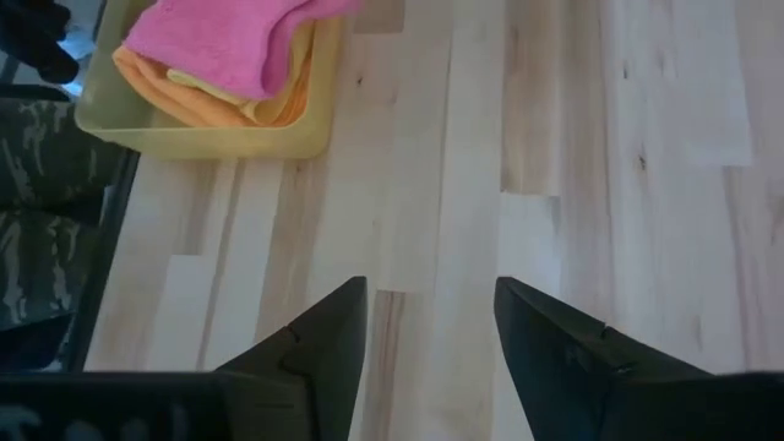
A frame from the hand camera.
From the hand's current position, the cloth at pixel [262, 110] is to the left.
Right now, the yellow tray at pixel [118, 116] is 13.3 inches from the gripper tips.
With respect to the gripper tips, the lateral displacement of the pink towel at pixel [222, 38] is 5.1 inches left.
Along where the gripper points, the separation between its tips and the pink towel at pixel [222, 38] is 8.0 inches.
The forward offset of the cloth at pixel [262, 110] from the gripper's fingertips along the gripper's pointing direction is 8.7 inches.
